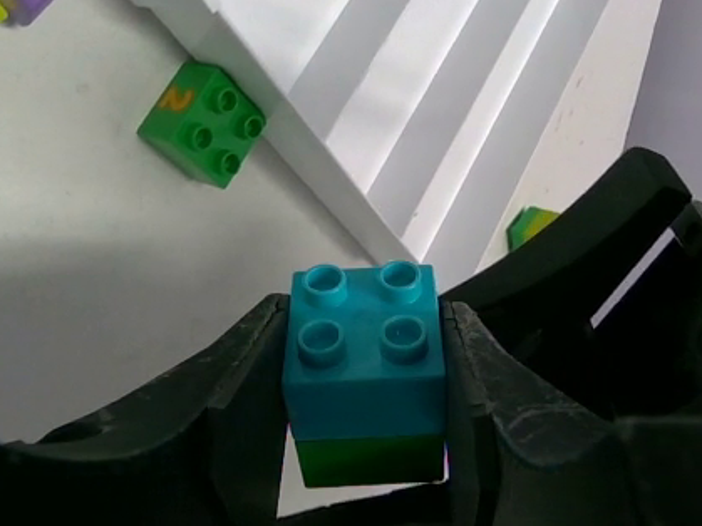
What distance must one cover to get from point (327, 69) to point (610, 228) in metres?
0.156

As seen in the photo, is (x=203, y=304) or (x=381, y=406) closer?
(x=381, y=406)

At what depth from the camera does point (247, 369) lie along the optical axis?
0.102 m

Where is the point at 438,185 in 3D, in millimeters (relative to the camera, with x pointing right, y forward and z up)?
(53, 394, 47)

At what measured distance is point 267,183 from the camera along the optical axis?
0.285 metres

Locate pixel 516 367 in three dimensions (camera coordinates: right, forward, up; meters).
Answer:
(0.025, 0.099, -0.016)

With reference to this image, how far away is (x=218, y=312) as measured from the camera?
11.22 inches

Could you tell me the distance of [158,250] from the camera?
0.827 ft

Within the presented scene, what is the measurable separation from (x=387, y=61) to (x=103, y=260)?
0.168m

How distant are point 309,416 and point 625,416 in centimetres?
8.3

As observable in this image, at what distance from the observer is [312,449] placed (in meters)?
0.135

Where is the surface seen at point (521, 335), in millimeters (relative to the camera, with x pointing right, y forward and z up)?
(45, 172, -19)

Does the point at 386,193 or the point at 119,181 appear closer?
the point at 119,181

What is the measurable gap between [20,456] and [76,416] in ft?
0.724

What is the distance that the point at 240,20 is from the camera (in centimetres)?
24.6

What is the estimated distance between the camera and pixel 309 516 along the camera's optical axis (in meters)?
0.146

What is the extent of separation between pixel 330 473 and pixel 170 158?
142mm

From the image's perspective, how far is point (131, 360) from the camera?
257 mm

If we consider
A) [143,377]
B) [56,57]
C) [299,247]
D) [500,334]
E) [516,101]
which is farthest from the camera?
[516,101]

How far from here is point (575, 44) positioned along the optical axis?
1.394 feet

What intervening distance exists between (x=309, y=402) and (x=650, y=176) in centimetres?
9.6

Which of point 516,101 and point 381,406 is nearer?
point 381,406

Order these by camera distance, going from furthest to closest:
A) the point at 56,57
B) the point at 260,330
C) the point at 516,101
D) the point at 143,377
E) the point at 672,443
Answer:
1. the point at 516,101
2. the point at 143,377
3. the point at 56,57
4. the point at 260,330
5. the point at 672,443
